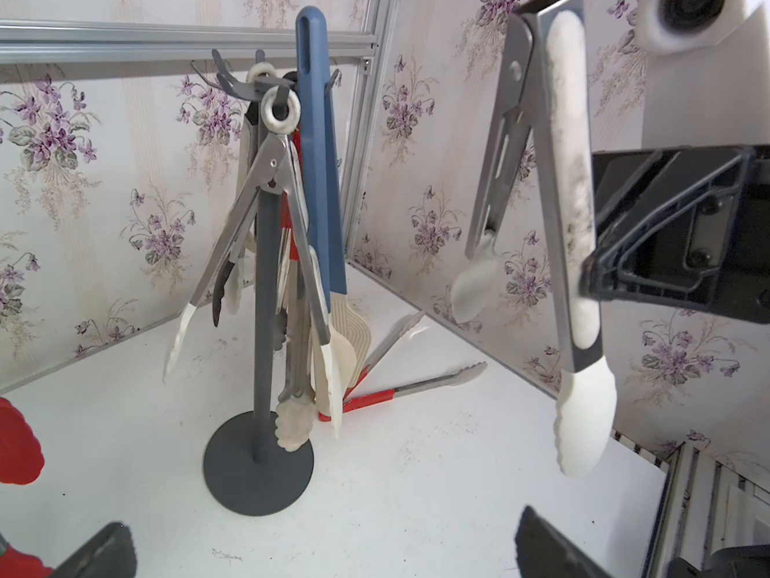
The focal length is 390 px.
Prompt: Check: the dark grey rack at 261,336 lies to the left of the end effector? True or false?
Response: True

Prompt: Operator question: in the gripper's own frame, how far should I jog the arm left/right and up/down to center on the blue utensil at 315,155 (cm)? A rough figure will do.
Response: 1 left and 6 up

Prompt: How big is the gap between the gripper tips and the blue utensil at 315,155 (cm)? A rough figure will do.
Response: 21

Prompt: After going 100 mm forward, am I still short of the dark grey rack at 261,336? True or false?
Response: True

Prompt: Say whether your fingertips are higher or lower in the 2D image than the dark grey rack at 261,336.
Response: Lower

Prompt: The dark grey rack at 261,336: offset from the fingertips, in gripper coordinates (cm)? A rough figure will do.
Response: 6 left, 10 down and 27 forward

